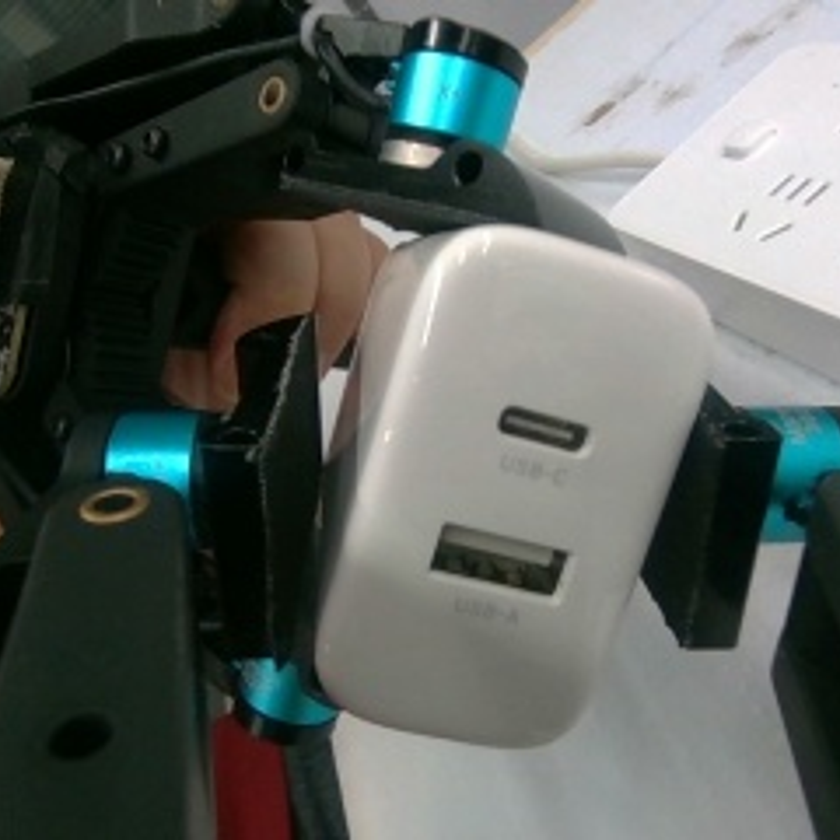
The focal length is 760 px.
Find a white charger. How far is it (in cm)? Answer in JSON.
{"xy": [530, 376], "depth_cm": 7.2}
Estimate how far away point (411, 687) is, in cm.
7.8
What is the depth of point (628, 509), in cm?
7.4
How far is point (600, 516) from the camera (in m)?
0.074
